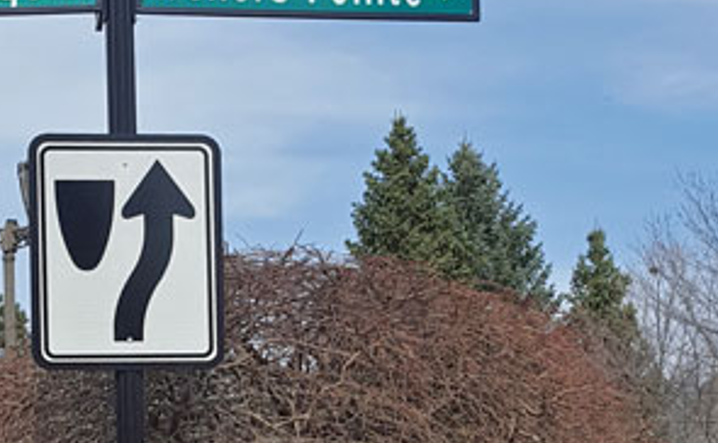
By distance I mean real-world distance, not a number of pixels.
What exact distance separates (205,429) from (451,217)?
91.8 feet

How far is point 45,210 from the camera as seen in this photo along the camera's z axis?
5.18 metres

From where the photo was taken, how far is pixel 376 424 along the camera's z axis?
17764 mm

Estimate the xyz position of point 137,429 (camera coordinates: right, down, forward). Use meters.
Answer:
(-0.58, 0.54, 5.34)

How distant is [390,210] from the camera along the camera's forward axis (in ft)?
143

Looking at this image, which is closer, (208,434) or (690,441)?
(208,434)

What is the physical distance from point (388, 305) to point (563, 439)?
2.25 meters

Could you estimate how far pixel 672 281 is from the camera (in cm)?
3778

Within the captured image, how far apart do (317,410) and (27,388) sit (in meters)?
2.96

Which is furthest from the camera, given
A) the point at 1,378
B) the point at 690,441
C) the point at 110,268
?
the point at 690,441

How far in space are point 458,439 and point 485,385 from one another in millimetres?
591

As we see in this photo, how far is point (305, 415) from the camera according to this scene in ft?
56.1

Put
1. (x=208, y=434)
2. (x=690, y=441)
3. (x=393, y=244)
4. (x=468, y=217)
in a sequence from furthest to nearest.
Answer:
(x=468, y=217) → (x=393, y=244) → (x=690, y=441) → (x=208, y=434)

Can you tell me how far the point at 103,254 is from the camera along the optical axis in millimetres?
5158

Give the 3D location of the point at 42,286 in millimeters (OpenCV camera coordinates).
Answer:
(-802, 164, 5149)

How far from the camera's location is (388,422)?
17801 mm

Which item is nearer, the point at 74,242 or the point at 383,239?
the point at 74,242

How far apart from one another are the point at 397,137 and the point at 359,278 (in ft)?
85.4

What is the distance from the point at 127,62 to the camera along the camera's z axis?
5.48 meters

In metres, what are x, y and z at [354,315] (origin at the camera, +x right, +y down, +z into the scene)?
(-0.05, 0.82, 18.04)

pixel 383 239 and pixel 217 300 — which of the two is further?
pixel 383 239

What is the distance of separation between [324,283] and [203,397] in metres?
2.12

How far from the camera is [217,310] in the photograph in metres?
5.25
